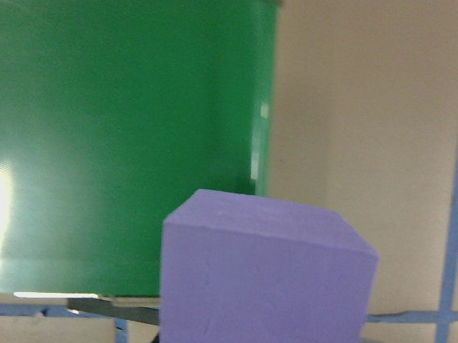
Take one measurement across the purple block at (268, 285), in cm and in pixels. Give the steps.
Real span ≈ 6.0 cm
Edge pixels: (161, 283), (370, 288)
Span in the image = √((370 − 161)² + (288 − 283)²) = 209 px
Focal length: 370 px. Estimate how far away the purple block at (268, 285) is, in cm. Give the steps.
Depth = focal length × real span ÷ span in the image = 370 × 6.0 ÷ 209 = 10.6 cm
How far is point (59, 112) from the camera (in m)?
0.182
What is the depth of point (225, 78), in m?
0.178
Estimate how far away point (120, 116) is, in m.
0.182
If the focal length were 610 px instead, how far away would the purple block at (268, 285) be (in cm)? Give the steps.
Depth = focal length × real span ÷ span in the image = 610 × 6.0 ÷ 209 = 17.5 cm
